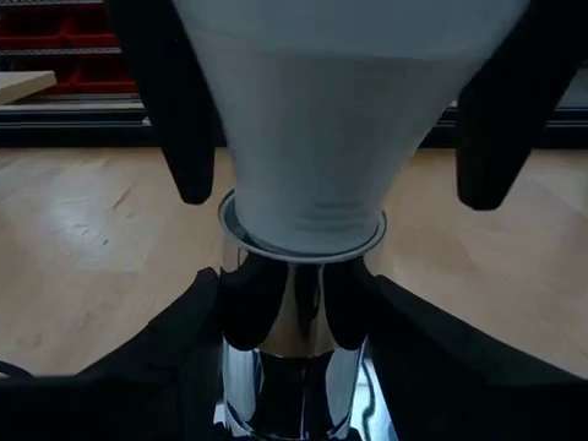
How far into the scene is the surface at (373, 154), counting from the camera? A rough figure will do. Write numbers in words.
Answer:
sixty-six millimetres
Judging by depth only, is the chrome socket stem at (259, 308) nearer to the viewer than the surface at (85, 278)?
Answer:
yep
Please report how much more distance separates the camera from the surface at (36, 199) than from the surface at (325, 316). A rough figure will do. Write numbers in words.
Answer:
one hundred eighty-two millimetres
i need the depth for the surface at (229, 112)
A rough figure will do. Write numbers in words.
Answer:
sixty-four millimetres
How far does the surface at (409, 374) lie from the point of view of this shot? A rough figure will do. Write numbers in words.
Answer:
eighty millimetres
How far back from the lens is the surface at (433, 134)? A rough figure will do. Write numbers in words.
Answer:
three hundred sixty-seven millimetres
